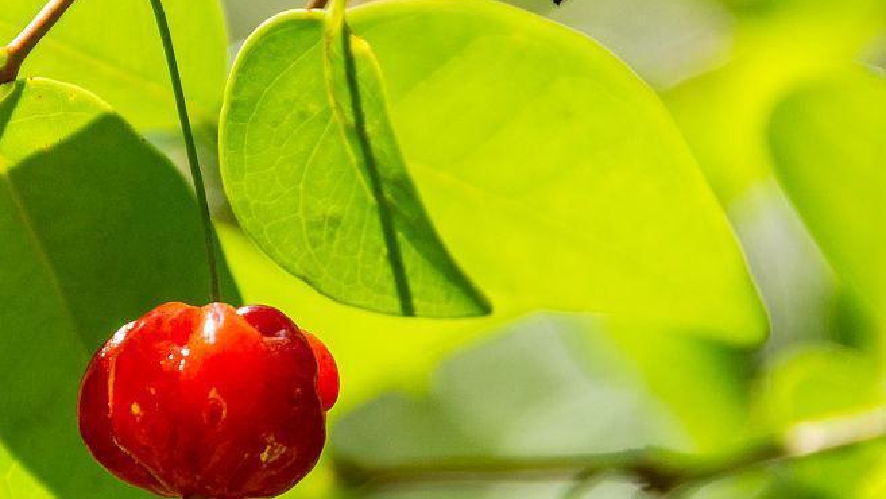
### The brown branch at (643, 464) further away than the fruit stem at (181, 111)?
Yes.

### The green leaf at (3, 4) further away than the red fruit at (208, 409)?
Yes.

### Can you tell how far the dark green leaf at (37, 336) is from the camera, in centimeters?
Roughly 21.7 cm.

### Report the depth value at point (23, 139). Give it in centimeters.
Roughly 22.0 cm.

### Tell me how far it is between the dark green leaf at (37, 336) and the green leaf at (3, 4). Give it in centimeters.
Roughly 3.8 cm.

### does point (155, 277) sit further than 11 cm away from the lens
Yes.

